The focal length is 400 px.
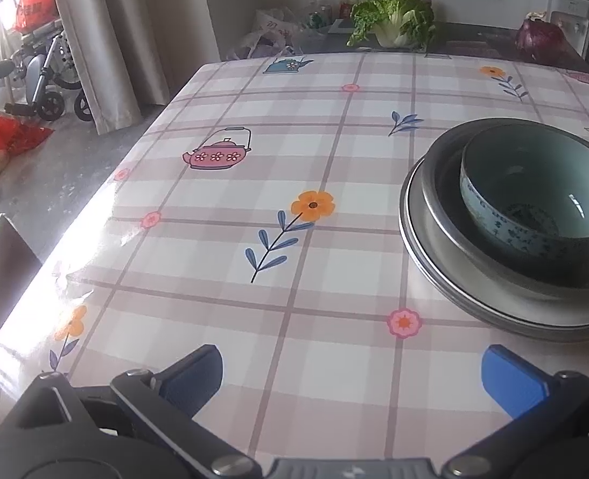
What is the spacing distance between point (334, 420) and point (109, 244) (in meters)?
0.25

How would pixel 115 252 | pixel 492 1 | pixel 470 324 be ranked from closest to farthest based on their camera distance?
pixel 470 324
pixel 115 252
pixel 492 1

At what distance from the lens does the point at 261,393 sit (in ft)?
0.74

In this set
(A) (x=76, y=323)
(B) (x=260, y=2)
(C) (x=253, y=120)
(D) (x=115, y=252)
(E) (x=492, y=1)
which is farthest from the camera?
(B) (x=260, y=2)

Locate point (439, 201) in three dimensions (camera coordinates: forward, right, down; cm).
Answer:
(22.8, 8.5, -2.3)

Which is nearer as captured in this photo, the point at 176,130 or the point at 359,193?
the point at 359,193

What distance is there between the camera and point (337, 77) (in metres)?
0.49

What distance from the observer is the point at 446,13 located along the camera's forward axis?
175.6 centimetres

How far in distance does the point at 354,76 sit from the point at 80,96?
5.329ft

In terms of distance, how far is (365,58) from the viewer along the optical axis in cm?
52.7

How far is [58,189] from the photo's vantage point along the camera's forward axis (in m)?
1.36

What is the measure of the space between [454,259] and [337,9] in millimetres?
2093

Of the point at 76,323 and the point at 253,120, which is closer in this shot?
the point at 76,323

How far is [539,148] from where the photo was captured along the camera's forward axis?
24.7cm

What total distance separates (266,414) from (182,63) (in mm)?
1810

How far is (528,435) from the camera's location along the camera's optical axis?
0.196 ft

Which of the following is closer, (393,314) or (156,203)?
(393,314)

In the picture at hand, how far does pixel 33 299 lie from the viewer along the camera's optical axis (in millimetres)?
310

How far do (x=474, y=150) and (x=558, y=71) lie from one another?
396 mm

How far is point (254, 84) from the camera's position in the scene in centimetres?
51.3

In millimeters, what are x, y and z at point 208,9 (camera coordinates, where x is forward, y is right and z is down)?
(1487, -395, -969)

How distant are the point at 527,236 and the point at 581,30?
6.449 ft

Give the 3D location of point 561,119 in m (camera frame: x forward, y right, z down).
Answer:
(0.371, 0.299, -0.143)
